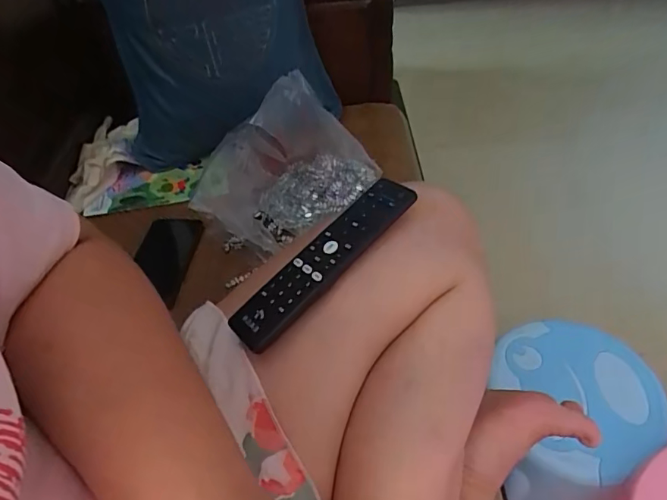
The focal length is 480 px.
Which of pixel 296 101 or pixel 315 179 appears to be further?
pixel 315 179

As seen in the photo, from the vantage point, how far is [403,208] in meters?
0.37

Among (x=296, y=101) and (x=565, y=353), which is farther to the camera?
(x=565, y=353)

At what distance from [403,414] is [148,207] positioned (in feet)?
1.92

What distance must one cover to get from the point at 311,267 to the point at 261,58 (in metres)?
0.67

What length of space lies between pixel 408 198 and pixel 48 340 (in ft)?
0.82

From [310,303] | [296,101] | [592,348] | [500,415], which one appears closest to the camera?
[310,303]

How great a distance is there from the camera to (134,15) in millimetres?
668

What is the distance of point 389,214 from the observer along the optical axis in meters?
0.36

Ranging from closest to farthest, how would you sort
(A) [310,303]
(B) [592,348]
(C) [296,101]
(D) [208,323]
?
1. (A) [310,303]
2. (D) [208,323]
3. (C) [296,101]
4. (B) [592,348]

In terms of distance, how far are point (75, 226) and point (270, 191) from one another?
45.2 cm

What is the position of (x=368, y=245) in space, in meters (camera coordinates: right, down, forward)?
(0.027, -0.003, 0.360)

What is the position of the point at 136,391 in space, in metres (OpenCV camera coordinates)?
(-0.084, 0.061, 0.209)

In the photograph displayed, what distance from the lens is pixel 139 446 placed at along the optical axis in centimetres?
19.3

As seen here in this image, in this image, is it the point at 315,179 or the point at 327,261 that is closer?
the point at 327,261

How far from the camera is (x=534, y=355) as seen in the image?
74.9cm

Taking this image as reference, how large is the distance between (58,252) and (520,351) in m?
0.68

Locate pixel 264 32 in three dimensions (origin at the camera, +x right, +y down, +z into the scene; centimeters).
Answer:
(-11.7, -36.9, 82.3)

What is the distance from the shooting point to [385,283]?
0.35m

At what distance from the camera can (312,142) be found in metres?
0.74

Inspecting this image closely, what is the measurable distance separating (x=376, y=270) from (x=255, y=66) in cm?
71.6

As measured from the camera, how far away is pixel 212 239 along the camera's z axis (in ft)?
2.30

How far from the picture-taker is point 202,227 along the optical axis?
71.3 centimetres
